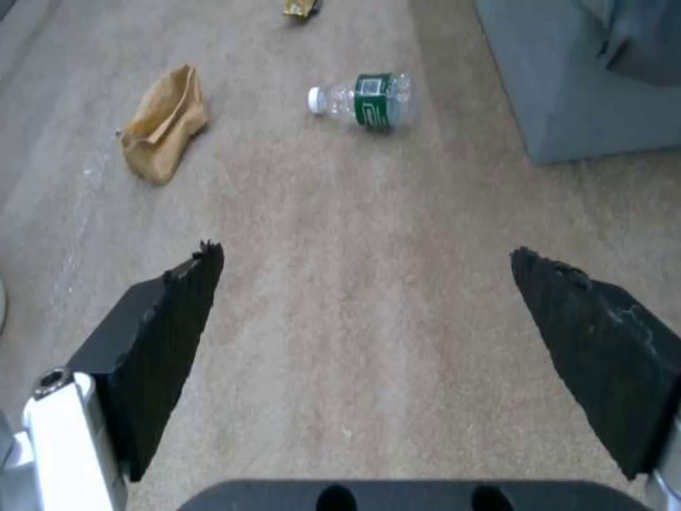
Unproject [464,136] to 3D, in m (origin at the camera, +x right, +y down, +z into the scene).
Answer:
(0.190, -0.142, 0.535)

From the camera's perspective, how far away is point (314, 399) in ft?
1.305

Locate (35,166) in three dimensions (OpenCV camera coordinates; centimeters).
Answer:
(-59.4, -13.5, 66.4)

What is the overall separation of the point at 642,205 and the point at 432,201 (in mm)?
260

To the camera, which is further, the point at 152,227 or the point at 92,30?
the point at 92,30

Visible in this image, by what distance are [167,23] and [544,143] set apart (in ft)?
2.810

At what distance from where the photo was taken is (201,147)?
24.25 inches

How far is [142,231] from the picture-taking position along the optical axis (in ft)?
1.799

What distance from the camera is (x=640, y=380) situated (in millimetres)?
75

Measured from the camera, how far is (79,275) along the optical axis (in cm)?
52.8

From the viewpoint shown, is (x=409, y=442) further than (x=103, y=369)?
Yes

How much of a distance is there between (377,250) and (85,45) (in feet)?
2.882

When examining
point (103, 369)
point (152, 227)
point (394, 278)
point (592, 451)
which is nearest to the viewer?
point (103, 369)

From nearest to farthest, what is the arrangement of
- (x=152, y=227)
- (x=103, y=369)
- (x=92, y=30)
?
(x=103, y=369)
(x=152, y=227)
(x=92, y=30)

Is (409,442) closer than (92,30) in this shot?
Yes

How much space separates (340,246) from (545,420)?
28.2cm

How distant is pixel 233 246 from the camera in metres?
0.510

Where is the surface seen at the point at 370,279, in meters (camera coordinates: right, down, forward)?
(0.037, 0.021, 0.452)

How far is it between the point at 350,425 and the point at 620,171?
440 mm

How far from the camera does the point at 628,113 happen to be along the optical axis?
0.415 metres

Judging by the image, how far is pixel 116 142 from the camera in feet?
2.170

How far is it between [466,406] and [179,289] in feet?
1.153

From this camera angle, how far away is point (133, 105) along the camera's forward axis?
27.85 inches
